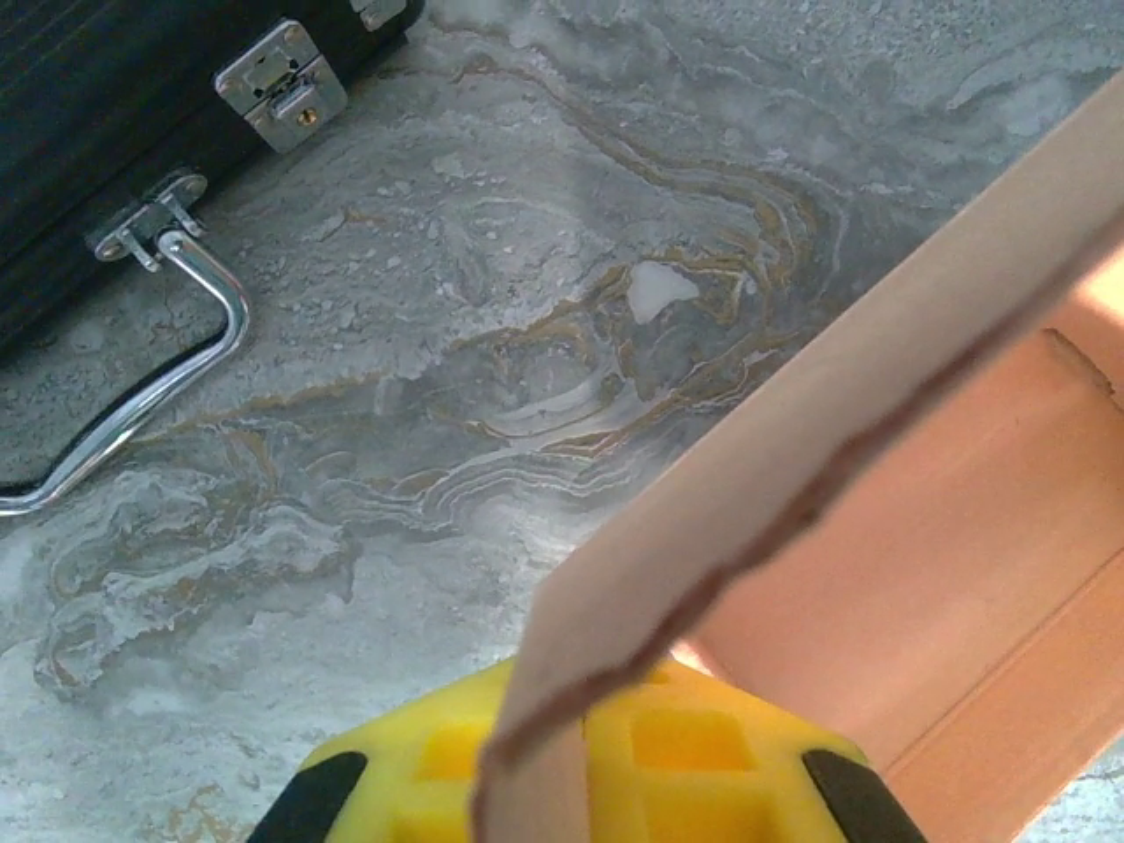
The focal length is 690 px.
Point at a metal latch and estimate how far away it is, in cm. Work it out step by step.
Position in the image: (283, 86)
Endpoints: (251, 48), (316, 129)
Span in pixels = sqrt((316 - 251)**2 + (129 - 48)**2) = 104 px
Actual span ~ 2.8 cm
Depth = focal length * actual span / span in pixels = 690 * 2.8 / 104 = 18.6 cm
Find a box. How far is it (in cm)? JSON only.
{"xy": [884, 548], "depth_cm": 20.3}
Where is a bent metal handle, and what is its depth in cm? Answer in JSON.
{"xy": [115, 425], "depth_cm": 20.4}
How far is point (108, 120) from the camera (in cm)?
15.8
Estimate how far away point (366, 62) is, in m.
0.20
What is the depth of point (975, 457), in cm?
20.4
